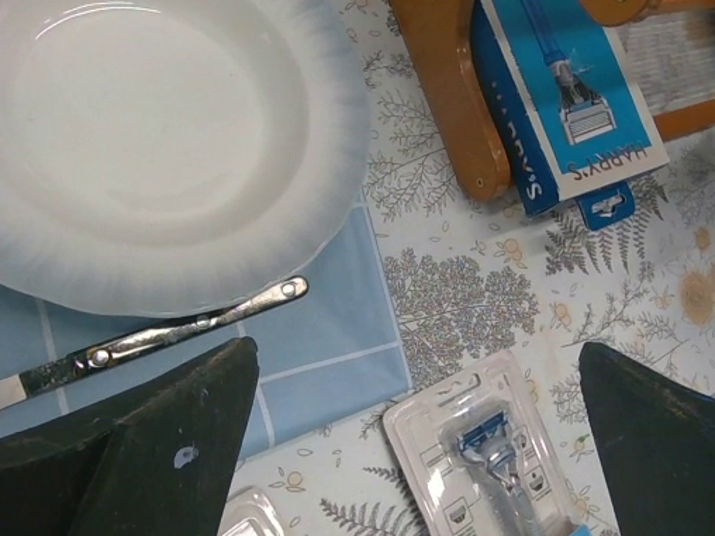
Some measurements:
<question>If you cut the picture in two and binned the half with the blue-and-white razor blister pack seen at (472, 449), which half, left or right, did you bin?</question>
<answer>Right</answer>
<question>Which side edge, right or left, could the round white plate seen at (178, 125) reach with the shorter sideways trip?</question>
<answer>Left</answer>
